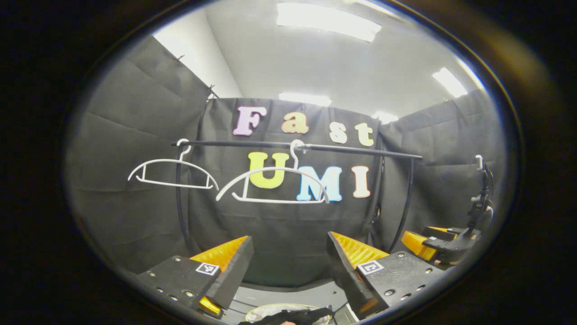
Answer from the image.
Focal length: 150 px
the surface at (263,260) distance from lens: 924 millimeters.
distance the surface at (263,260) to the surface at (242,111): 1464 millimeters.
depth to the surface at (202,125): 1088 millimeters.
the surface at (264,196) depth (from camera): 1069 millimeters.
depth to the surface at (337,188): 1100 millimeters.
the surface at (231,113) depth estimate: 1140 millimeters.
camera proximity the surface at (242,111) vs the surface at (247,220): The surface at (247,220).
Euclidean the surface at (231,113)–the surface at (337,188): 1181 millimeters.
